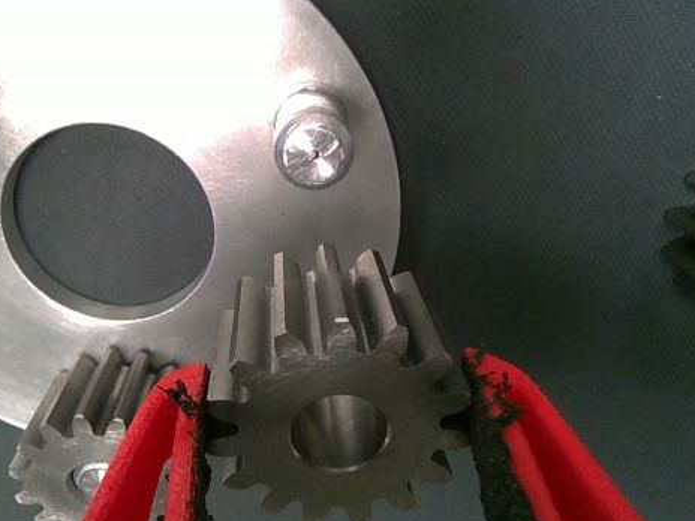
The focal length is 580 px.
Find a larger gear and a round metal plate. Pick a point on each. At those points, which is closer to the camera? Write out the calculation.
Larger gear: at (334, 378), depth ≈ 8.2 cm
Round metal plate: at (78, 11), depth ≈ 11.6 cm
Compare the depths: 8.2 < 11.6
Closer: larger gear
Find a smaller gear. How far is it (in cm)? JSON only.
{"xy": [78, 425], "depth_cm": 12.9}
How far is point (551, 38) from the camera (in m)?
0.125
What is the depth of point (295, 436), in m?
0.089
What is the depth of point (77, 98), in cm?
12.3
